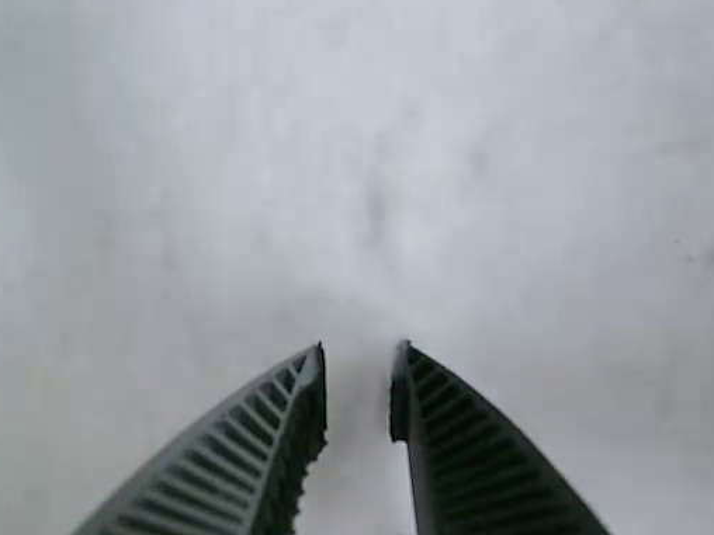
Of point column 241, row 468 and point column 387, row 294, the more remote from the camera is point column 387, row 294.
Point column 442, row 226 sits 156mm from the camera.
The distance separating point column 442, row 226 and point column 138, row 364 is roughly 87mm.
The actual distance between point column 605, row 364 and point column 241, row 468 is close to 91mm.
